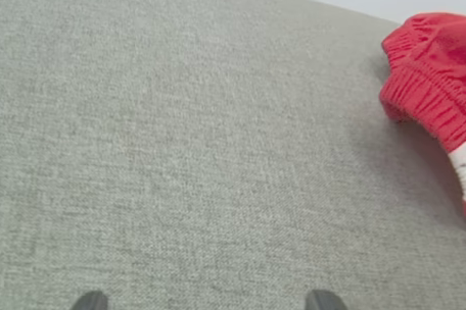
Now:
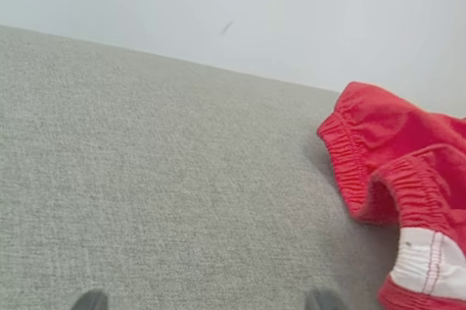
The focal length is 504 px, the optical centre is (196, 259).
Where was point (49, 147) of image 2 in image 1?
[244, 70]
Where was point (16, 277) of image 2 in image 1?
[236, 180]
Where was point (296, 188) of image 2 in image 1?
out of view
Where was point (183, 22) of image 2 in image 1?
out of view
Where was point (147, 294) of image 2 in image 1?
[353, 208]
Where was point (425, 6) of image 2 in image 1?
out of view
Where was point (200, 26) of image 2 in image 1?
out of view
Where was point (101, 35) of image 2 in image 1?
out of view
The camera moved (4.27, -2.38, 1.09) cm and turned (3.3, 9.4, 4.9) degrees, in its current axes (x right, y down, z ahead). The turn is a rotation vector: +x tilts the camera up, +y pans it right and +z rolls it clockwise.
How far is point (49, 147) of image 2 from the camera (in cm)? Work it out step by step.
Match in image 1: (244, 70)
Lens distortion: small
Corrected for the turn = (244, 70) rotated by (-3.3, -9.4, -4.9) degrees = (146, 103)
Shift in x = 146 − 49 = 97 px
Pixels from centre = 146 − 196 = -50 px
Depth = (focal length × move right − pixels from centre × move ahead) / shift = (504 × 4.27 − (-50) × 1.09) / 97 = (2152.08 − (-54.5)) / 97 = 2206.58 / 97 = 22.7 cm
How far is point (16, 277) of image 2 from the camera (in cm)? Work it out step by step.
Match in image 1: (236, 180)
Lens distortion: small
Corrected for the turn = (236, 180) rotated by (-3.3, -9.4, -4.9) degrees = (148, 210)
Shift in x = 148 − 16 = 132 px
Pixels from centre = 148 − 196 = -48 px
Depth = (focal length × move right − pixels from centre × move ahead) / shift = (504 × 4.27 − (-48) × 1.09) / 132 = (2152.08 − (-52.32)) / 132 = 2204.4 / 132 = 16.7 cm
